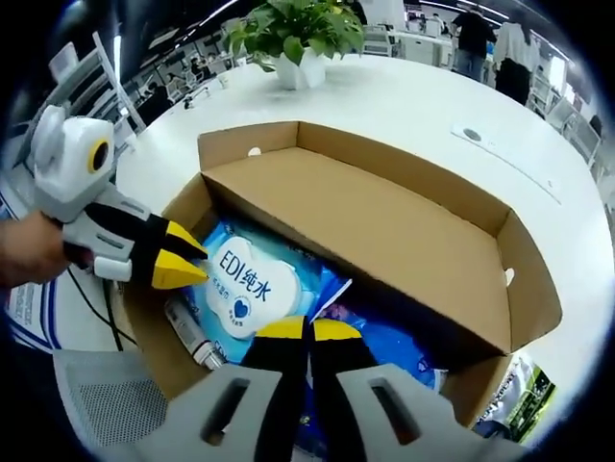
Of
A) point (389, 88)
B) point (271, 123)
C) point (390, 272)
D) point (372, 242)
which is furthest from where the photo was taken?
point (389, 88)

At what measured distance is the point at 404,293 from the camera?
0.305ft

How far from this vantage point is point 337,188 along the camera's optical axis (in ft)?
0.59

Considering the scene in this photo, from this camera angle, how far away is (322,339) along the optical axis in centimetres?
8.5

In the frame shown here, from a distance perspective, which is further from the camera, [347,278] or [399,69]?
[399,69]

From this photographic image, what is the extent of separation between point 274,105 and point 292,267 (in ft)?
1.56

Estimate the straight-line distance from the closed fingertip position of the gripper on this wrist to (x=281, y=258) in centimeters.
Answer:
4.8

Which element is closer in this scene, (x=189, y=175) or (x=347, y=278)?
(x=347, y=278)

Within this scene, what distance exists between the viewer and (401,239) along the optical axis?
12.9 centimetres

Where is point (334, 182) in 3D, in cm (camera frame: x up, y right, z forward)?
(4.4, 2.6, 19.1)

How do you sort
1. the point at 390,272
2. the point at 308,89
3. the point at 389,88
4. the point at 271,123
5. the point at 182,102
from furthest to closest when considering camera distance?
the point at 182,102 → the point at 308,89 → the point at 389,88 → the point at 271,123 → the point at 390,272

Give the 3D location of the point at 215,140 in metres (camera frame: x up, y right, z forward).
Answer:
(0.096, -0.102, 0.192)

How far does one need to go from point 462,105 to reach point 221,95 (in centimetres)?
88.6

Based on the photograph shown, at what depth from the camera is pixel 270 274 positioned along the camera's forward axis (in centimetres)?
13.7

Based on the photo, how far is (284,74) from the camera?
1.522 feet

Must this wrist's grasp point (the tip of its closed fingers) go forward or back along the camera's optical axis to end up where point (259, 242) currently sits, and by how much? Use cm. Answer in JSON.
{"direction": "forward", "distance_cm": 3.1}

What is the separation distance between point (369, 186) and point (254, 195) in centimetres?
11.4

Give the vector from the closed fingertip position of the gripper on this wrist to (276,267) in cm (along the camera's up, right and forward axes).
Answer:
(2.8, -3.4, 1.1)

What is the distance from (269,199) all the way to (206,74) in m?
6.51

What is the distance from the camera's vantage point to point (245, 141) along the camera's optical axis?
220 millimetres

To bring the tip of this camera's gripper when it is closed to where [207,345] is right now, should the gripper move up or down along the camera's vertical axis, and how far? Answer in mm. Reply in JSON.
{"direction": "down", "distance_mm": 55}

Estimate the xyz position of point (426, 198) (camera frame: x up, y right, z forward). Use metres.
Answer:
(0.032, 0.130, 0.195)

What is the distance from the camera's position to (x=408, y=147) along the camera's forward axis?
270 mm

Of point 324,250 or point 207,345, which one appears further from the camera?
point 207,345

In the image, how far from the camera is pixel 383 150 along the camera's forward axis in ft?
0.68

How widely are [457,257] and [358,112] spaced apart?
34.7cm

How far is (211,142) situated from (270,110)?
1.054 ft
